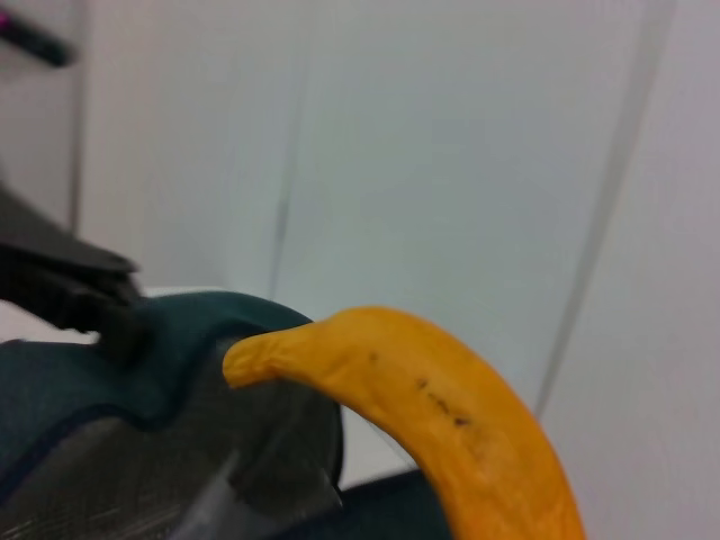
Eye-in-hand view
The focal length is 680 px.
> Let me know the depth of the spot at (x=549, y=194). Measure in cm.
It's 44.7cm away.
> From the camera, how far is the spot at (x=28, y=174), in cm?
Roughly 109.5cm from the viewpoint.
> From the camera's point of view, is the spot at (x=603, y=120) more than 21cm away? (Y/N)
Y
